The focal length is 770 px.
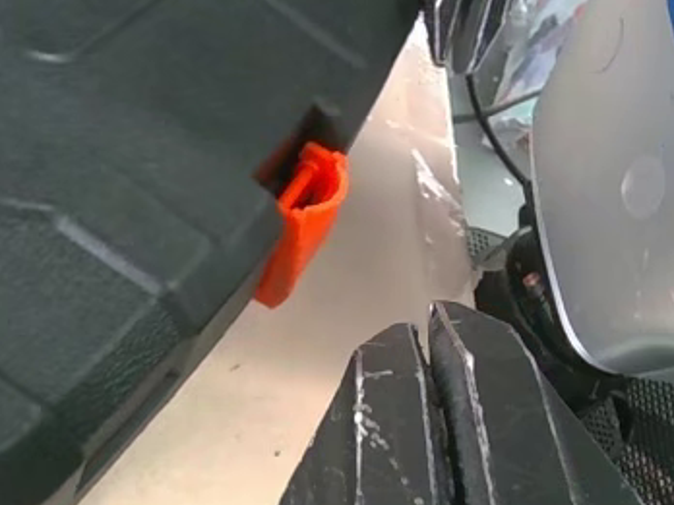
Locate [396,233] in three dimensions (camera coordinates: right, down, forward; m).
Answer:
(0.021, -0.007, 0.275)

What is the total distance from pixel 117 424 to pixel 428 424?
7.4 centimetres

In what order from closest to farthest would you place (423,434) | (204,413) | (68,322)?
(423,434) → (68,322) → (204,413)

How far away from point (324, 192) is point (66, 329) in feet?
0.262

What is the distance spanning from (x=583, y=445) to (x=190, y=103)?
12.3 cm

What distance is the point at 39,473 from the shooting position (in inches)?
4.46

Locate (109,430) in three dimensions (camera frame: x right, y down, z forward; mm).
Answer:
(-37, 29, 124)

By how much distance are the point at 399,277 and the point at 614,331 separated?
0.075m

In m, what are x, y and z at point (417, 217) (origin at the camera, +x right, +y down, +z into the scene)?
(0.030, -0.013, 0.286)

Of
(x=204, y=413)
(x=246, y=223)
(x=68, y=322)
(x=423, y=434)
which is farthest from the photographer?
(x=204, y=413)

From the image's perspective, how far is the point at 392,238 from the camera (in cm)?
27.2

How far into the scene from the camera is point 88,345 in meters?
0.124

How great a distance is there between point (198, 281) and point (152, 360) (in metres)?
0.018

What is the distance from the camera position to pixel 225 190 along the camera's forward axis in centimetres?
15.7

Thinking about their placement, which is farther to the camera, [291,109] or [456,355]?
[291,109]

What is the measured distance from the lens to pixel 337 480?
0.064 m

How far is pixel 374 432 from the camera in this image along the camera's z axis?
0.068 meters

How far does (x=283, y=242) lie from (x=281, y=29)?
59 millimetres

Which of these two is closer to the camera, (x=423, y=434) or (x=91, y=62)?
(x=423, y=434)

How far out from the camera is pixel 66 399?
11.8cm

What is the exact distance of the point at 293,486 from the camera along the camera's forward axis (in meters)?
0.066

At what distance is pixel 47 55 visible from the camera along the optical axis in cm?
15.4

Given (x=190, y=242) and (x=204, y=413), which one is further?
(x=204, y=413)
